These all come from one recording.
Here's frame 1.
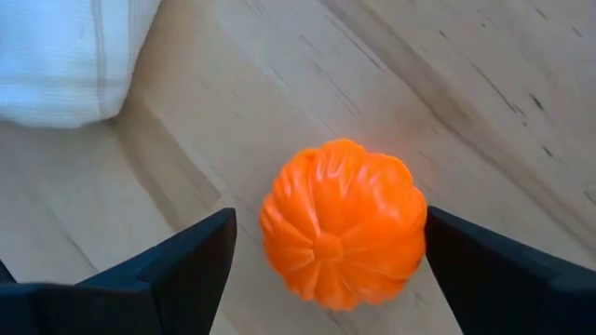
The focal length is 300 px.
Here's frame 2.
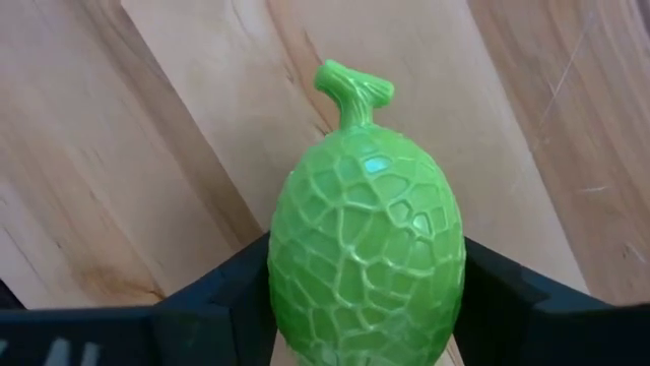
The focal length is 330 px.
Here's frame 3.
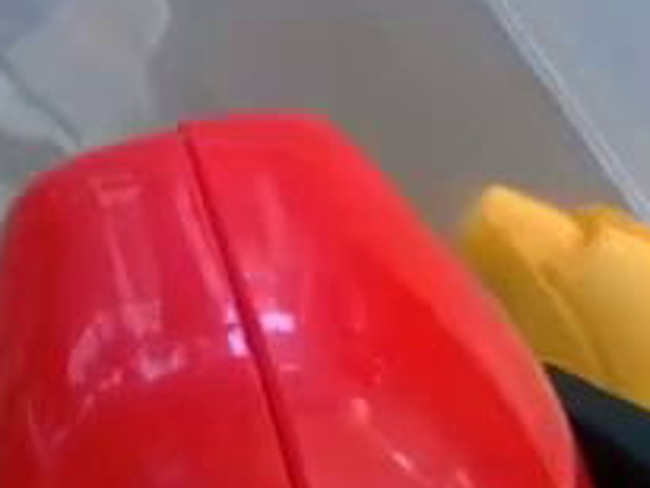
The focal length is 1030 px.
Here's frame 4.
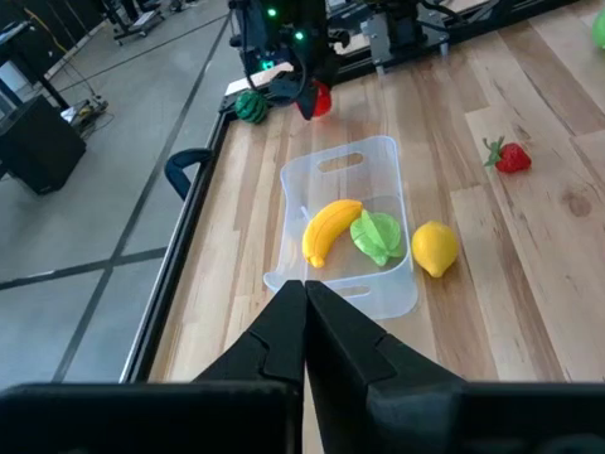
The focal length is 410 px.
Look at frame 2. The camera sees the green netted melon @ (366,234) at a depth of 61 mm.
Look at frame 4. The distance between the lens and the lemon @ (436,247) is 403 mm.
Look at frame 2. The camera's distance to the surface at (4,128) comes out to 107 mm.
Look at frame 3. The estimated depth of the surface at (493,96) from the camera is 169 mm.
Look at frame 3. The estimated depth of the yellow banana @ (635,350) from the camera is 131 mm.
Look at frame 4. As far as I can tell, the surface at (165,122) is 3344 mm from the camera.
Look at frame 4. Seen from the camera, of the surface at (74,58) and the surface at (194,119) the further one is the surface at (74,58).
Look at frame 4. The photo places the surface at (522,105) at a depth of 543 mm.
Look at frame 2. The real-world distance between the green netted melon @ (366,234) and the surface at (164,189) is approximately 77 mm.
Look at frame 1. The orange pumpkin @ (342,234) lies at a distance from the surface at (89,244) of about 141 mm.
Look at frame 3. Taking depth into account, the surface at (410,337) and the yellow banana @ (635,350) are 59 mm apart.
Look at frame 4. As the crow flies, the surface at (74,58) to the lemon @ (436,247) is 6323 mm.
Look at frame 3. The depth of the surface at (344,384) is 76 mm.
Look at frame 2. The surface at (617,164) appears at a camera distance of 95 mm.
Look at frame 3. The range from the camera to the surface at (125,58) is 163 mm.
